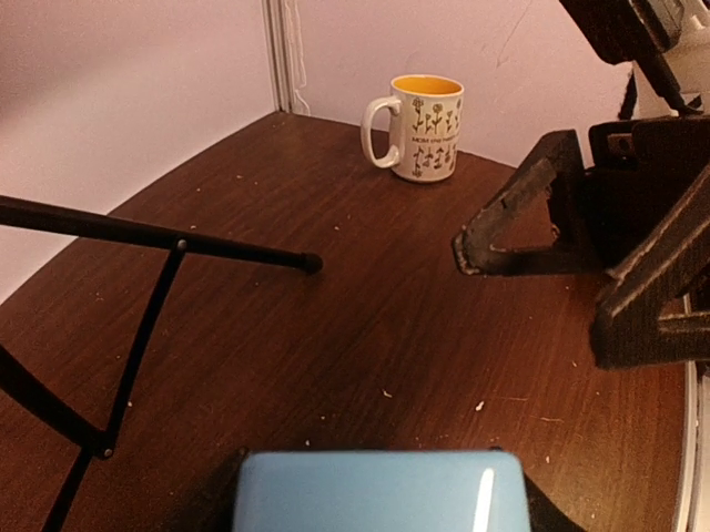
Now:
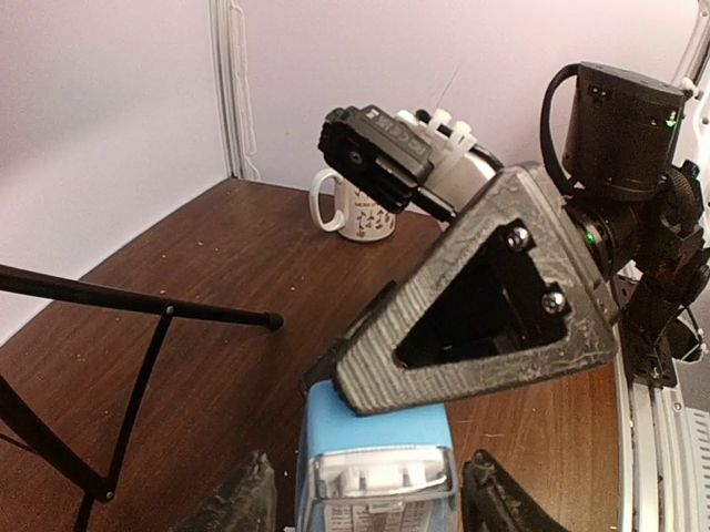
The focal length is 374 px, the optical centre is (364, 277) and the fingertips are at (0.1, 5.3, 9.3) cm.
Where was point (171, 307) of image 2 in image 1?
[183, 241]
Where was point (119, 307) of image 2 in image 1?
[133, 242]
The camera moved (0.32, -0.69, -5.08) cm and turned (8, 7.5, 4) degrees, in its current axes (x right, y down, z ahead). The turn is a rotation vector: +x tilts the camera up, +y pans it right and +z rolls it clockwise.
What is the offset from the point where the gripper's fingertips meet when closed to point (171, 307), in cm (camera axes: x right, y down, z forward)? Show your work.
In image 1: (183, 241)
Lens distortion: too large to triangulate
Depth by eye ≈ 23.9 cm
Right of the camera ≈ -13.6 cm
Down from the camera ≈ 2.1 cm
From the fingertips = (right, down, depth) − fingertips = (-13.6, 2.1, 23.9) − (0.1, 5.3, 9.3) = (-13.7, -3.2, 14.6) cm
Between the fingers? no
